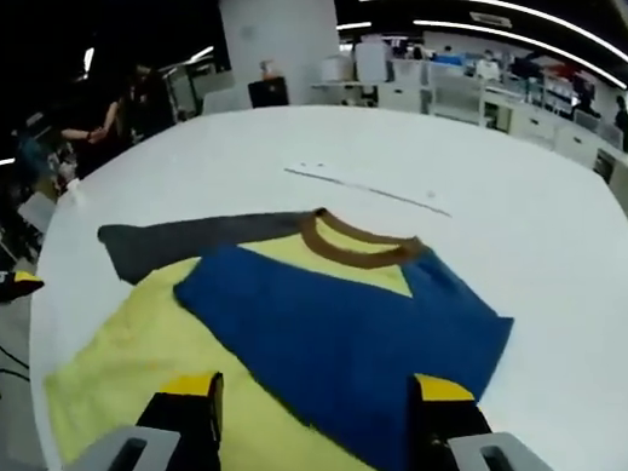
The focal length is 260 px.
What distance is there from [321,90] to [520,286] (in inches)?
116.79

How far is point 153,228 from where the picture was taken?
1.216 ft

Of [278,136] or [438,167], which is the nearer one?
[438,167]

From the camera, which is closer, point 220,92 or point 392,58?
point 220,92

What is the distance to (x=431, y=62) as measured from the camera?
163.2cm

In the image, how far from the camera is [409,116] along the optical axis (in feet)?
2.453

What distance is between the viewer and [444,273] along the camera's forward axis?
219 millimetres

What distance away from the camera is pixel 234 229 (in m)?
0.324

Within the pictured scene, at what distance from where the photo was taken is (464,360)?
0.147 metres

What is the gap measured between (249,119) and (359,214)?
890mm

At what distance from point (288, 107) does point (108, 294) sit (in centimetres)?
109.6

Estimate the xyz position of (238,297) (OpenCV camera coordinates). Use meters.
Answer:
(-0.069, 0.056, 0.223)

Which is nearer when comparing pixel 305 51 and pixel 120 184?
pixel 120 184

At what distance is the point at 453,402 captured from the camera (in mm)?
68

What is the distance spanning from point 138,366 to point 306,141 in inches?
22.39

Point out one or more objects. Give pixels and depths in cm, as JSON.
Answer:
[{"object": "grey sleeve", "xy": [186, 239], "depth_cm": 32.5}, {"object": "brown collar", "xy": [357, 243], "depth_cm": 27.0}, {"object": "blue sleeve", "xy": [357, 333], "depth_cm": 18.3}]

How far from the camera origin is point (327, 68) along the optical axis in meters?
2.154

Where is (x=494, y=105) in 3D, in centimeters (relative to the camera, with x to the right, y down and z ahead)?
(146.7, -109.6, 152.5)
